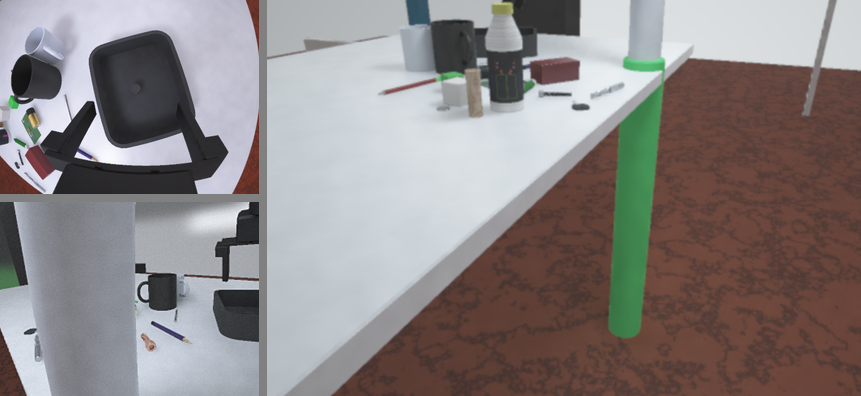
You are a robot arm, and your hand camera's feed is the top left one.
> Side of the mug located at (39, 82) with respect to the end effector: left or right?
left
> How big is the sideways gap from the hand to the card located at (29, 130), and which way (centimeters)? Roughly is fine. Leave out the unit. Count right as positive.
-31
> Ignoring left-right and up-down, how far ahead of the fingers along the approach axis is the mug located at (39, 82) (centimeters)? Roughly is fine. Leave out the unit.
4
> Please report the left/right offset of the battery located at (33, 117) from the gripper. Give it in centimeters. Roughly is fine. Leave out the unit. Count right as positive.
-27
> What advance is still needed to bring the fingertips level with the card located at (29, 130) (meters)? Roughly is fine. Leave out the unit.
0.04
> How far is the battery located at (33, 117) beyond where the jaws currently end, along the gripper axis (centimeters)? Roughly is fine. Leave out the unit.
5
